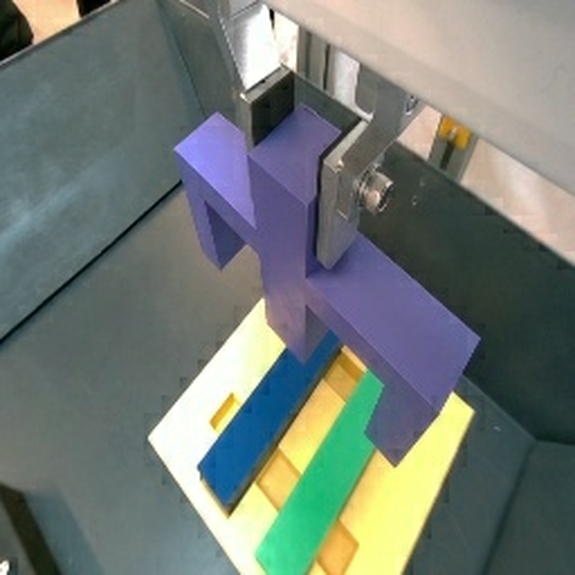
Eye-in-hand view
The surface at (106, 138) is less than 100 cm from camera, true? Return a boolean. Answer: true
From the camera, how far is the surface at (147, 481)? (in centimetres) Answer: That's 37.2 cm.
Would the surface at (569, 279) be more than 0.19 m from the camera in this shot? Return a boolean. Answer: true
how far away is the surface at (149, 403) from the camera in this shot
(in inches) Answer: Roughly 16.1 in from the viewpoint.
